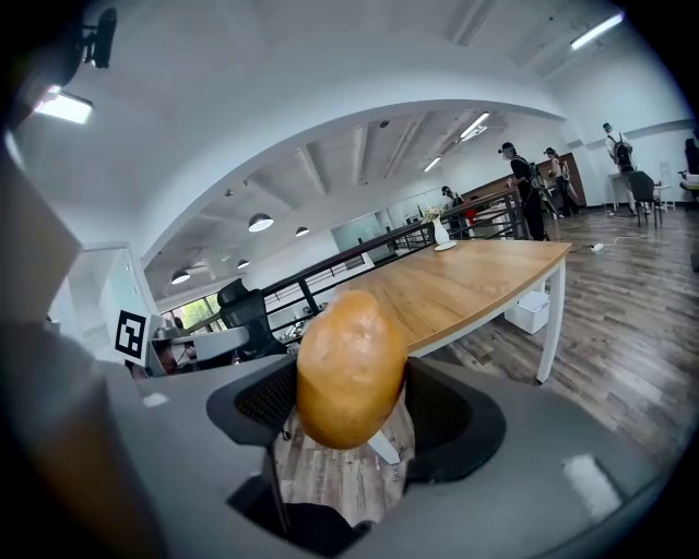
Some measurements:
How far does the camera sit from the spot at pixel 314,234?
715.4 centimetres
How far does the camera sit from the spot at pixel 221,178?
117.9 centimetres
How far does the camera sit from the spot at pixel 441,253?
92.5 centimetres
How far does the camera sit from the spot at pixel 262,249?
676.0 centimetres
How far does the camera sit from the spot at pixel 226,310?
119.2 centimetres
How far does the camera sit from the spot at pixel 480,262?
57.5 centimetres
